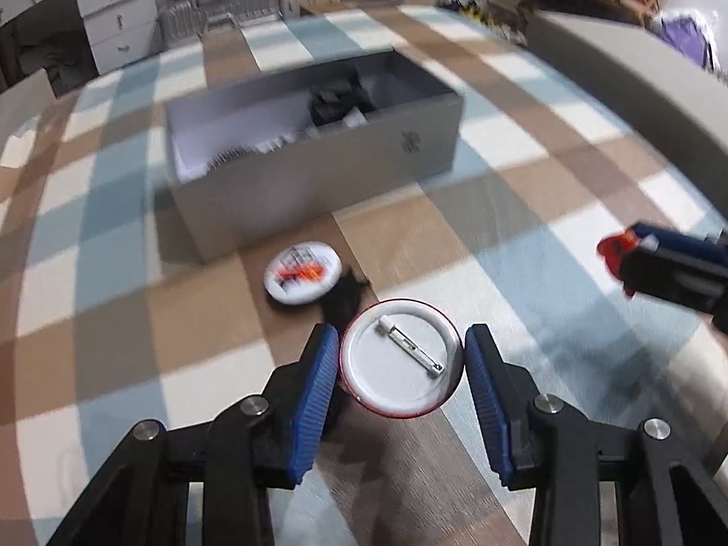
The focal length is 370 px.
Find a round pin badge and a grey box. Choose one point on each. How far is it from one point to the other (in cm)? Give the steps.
Round pin badge: at (304, 270), depth ≈ 19.3 cm
Grey box: at (253, 196), depth ≈ 18.8 cm
Difference in the image plane ≈ 4.8 cm
Depth difference = 19.3 - 18.8 = 0.5 cm
Straight-line distance = sqrt(difference in the image plane^2 + depth difference^2) = sqrt(4.8^2 + 0.5^2) = 4.8 cm
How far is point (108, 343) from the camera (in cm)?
16.2
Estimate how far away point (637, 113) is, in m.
0.368
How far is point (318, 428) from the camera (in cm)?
8.5
